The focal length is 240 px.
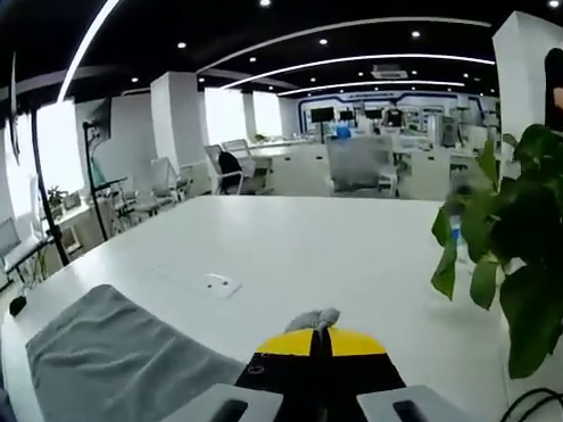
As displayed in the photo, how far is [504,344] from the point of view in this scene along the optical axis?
179mm

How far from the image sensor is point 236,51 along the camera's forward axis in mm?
3762

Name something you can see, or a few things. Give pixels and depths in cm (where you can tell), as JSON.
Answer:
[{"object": "plant", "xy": [559, 264]}, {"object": "towel", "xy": [126, 383]}, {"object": "table", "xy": [314, 253], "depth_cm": 52.4}]

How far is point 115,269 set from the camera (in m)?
0.567

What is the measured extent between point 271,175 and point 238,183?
57.0 centimetres

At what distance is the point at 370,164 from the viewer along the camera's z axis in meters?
2.150

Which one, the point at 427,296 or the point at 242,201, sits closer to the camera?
the point at 427,296

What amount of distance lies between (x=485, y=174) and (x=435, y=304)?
0.214m

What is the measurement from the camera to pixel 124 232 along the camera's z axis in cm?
86.6

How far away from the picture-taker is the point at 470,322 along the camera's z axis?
0.241 metres

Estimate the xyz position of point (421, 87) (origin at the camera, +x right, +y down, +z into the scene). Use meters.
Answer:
(3.428, -3.264, 4.805)

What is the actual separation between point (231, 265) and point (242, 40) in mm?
4188

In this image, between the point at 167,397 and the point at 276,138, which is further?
the point at 276,138

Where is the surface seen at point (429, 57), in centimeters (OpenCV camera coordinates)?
(292.5, -331.7, 357.7)

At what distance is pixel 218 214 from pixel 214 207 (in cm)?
10.9

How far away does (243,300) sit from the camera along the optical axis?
39.9 cm

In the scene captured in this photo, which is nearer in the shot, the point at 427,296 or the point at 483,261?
the point at 483,261

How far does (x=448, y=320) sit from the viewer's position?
26.1 cm
